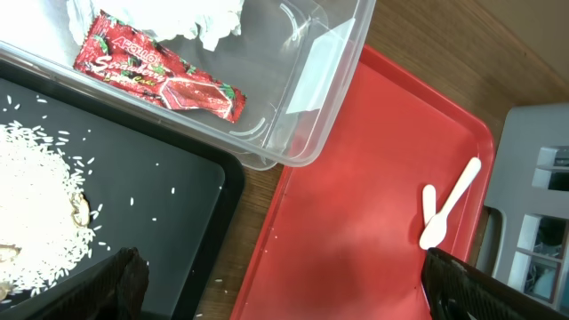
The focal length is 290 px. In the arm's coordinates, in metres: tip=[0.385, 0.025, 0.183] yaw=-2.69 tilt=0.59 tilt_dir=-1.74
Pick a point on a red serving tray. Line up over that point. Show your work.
Red serving tray: at (336, 265)
Spot straight below the gripper: (210, 198)
Offset right in the picture ≈ 0.141 m
Offset up in the picture ≈ -0.081 m
Picture right, in the arm's axes = (cos(yaw), sin(yaw)) = (cos(-2.69), sin(-2.69)) = (-0.900, -0.436)
Picture up, in the arm's axes = (-sin(yaw), cos(yaw)) = (0.436, -0.900)
Move = offset right × picture right + offset up × picture up = 0.141 × (-0.900, -0.436) + (-0.081) × (0.436, -0.900) = (-0.162, 0.011) m
New position = tip + move = (0.385, 0.025) + (-0.162, 0.011) = (0.223, 0.036) m
Distance to move = √((-0.162)² + 0.011²) = 0.162 m
Lined up already (within 0.02 m)? 0.162 ≥ 0.02, so no
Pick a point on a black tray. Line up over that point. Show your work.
Black tray: at (129, 143)
Spot straight below the gripper: (210, 198)
Offset right in the picture ≈ -0.069 m
Offset up in the picture ≈ 0.049 m
Picture right, in the arm's axes = (cos(yaw), sin(yaw)) = (cos(-2.69), sin(-2.69)) = (-0.900, -0.436)
Picture up, in the arm's axes = (-sin(yaw), cos(yaw)) = (0.436, -0.900)
Move = offset right × picture right + offset up × picture up = -0.069 × (-0.900, -0.436) + 0.049 × (0.436, -0.900) = (0.083, -0.014) m
New position = tip + move = (0.385, 0.025) + (0.083, -0.014) = (0.468, 0.011) m
Distance to move = √(0.083² + (-0.014)²) = 0.084 m
Lined up already (within 0.02 m)? 0.084 ≥ 0.02, so no
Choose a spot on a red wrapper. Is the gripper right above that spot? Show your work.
Red wrapper: at (121, 58)
Spot straight below the gripper: (210, 198)
Offset right in the picture ≈ -0.075 m
Offset up in the picture ≈ 0.119 m
Picture right, in the arm's axes = (cos(yaw), sin(yaw)) = (cos(-2.69), sin(-2.69)) = (-0.900, -0.436)
Picture up, in the arm's axes = (-sin(yaw), cos(yaw)) = (0.436, -0.900)
Move = offset right × picture right + offset up × picture up = -0.075 × (-0.900, -0.436) + 0.119 × (0.436, -0.900) = (0.119, -0.074) m
New position = tip + move = (0.385, 0.025) + (0.119, -0.074) = (0.504, -0.049) m
Distance to move = √(0.119² + (-0.074)²) = 0.140 m
Lined up (within 0.02 m)? 0.140 ≥ 0.02, so no
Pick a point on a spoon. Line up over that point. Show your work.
Spoon: at (433, 235)
Spot straight below the gripper: (210, 198)
Offset right in the picture ≈ 0.275 m
Offset up in the picture ≈ -0.056 m
Picture right, in the arm's axes = (cos(yaw), sin(yaw)) = (cos(-2.69), sin(-2.69)) = (-0.900, -0.436)
Picture up, in the arm's axes = (-sin(yaw), cos(yaw)) = (0.436, -0.900)
Move = offset right × picture right + offset up × picture up = 0.275 × (-0.900, -0.436) + (-0.056) × (0.436, -0.900) = (-0.272, -0.070) m
New position = tip + move = (0.385, 0.025) + (-0.272, -0.070) = (0.113, -0.045) m
Distance to move = √((-0.272)² + (-0.070)²) = 0.281 m
Lined up already (within 0.02 m)? 0.281 ≥ 0.02, so no
